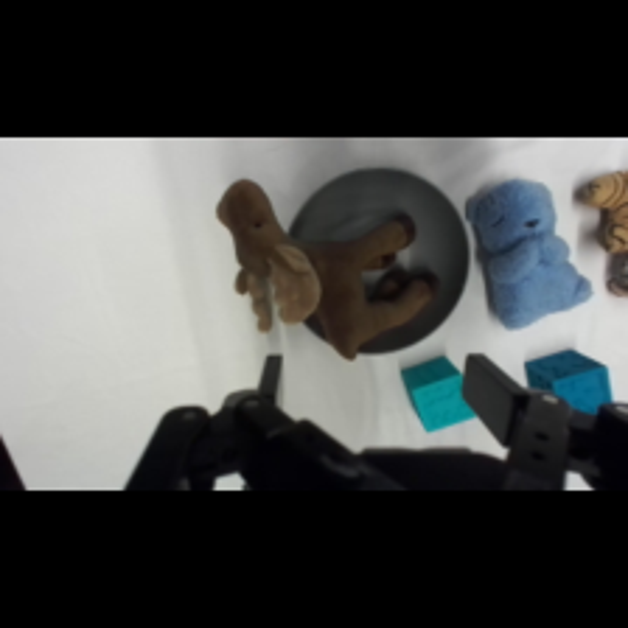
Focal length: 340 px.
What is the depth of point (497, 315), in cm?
38.3
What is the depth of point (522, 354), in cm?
39.5
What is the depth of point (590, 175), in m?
0.344
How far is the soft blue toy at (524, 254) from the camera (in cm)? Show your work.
Physical span ≈ 12.8 cm
Edge pixels: (498, 189), (548, 311)
Span in pixels = √((548 − 498)² + (311 − 189)²) = 132 px
Distance from the camera = focal length × physical span / span in pixels = 340 × 12.8 / 132 = 33.0 cm
